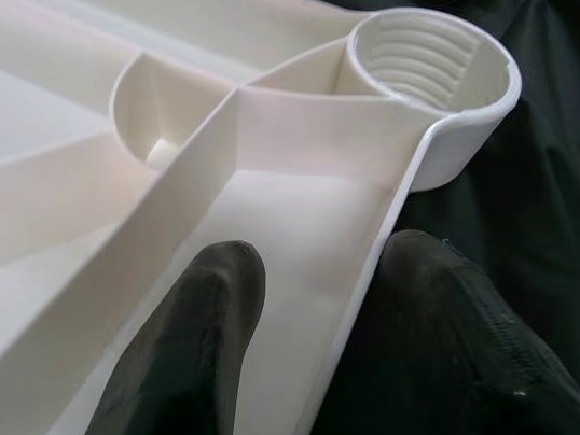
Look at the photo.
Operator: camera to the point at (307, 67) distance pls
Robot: Roughly 6.1 in
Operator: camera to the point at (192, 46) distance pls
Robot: Roughly 7.7 in
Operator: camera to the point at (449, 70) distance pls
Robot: Roughly 6.3 in
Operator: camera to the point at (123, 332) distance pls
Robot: Roughly 4.4 in
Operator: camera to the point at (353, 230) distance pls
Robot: Roughly 5.4 in
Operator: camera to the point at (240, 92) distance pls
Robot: Roughly 5.6 in
